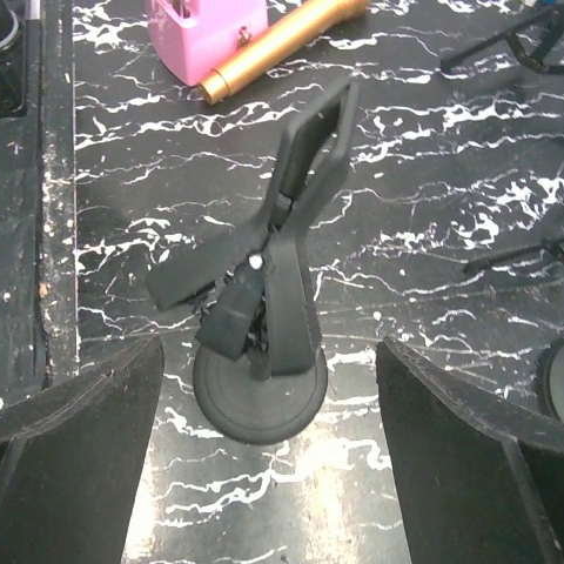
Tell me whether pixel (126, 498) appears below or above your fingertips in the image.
Below.
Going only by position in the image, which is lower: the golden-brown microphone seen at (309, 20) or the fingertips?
The fingertips.
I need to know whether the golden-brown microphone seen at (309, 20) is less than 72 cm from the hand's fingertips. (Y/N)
Y.
